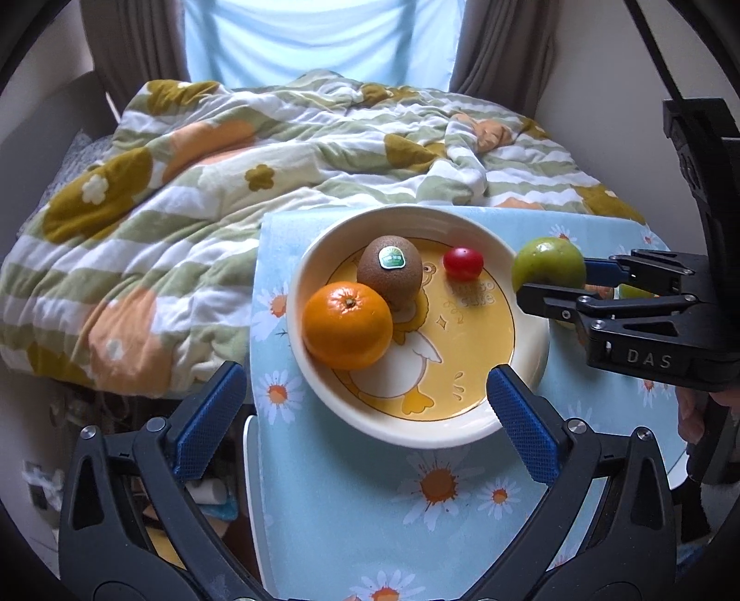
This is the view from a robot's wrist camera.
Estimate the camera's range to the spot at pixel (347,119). 69.5 cm.
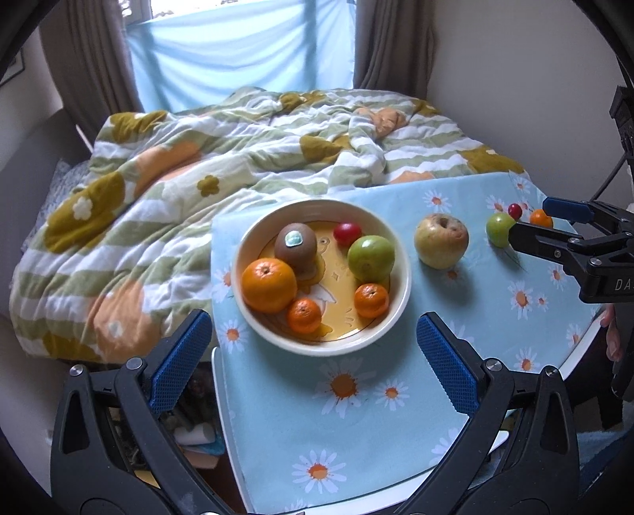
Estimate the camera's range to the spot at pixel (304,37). 103.6 cm.
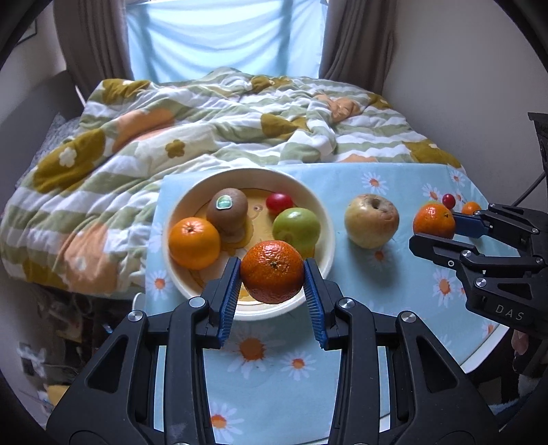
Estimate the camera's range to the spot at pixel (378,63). 103.2 cm.
